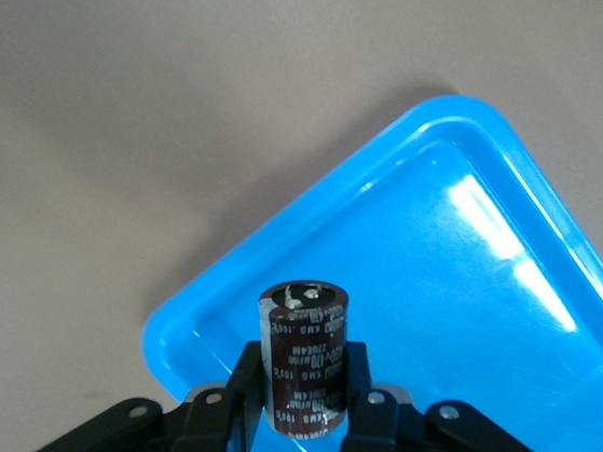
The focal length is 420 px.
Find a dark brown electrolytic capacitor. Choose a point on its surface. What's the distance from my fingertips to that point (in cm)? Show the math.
Where the fingertips would meet: at (305, 380), depth ≈ 16.4 cm
Dark brown electrolytic capacitor: at (306, 327), depth ≈ 12.8 cm
Ahead = object depth - fingertip depth = 12.8 - 16.4 = -3.6 cm
Right of the fingertips ≈ 0.3 cm
Down from the fingertips ≈ -3.0 cm
Straight-line distance = sqrt(ahead^2 + right^2 + down^2) = sqrt((-3.6)^2 + 0.3^2 + (-3.0)^2) = 4.7 cm
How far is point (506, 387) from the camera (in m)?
0.288
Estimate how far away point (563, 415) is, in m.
0.291
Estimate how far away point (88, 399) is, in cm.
31.1
